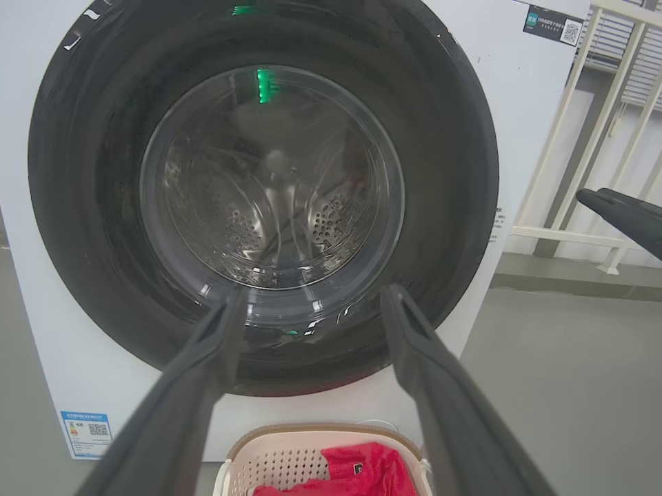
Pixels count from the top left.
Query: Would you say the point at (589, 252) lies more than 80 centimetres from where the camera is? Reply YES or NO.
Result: YES
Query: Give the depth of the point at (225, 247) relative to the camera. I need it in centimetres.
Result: 46
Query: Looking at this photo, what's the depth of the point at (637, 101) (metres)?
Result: 1.47
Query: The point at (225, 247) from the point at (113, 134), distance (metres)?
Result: 0.19
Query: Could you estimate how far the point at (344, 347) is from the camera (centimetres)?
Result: 44
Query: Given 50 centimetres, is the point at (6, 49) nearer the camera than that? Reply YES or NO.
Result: YES
